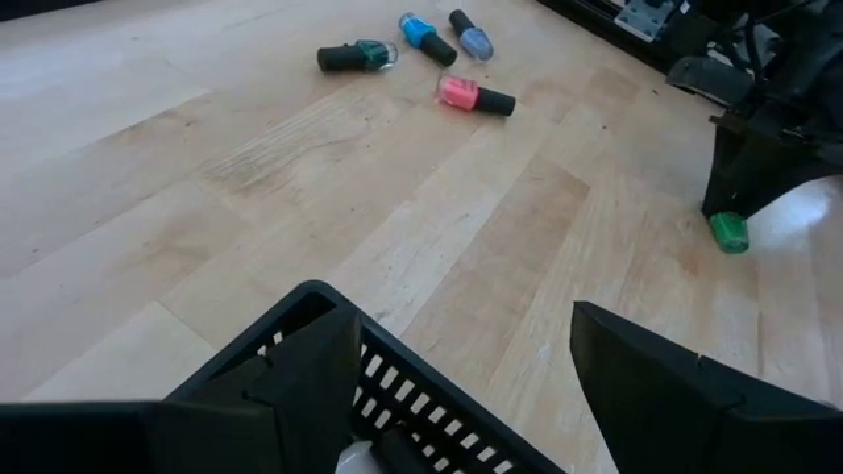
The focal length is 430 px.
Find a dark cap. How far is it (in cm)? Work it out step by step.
Location: (344, 58)
Endpoints: (318, 57), (366, 57)
Size in pixels = 366 - 318 = 48 px
True size: about 3.6 cm
Depth = focal length * true size / size in pixels = 430 * 3.6 / 48 = 32.2 cm
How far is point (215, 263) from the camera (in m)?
0.199
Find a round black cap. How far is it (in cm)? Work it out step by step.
Location: (437, 48)
Endpoints: (423, 37), (453, 62)
Size in pixels = sqrt((453 - 423)^2 + (62 - 37)^2) = 39 px
True size: about 3.4 cm
Depth = focal length * true size / size in pixels = 430 * 3.4 / 39 = 37.5 cm
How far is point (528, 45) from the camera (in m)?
0.436
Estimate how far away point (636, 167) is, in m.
0.355
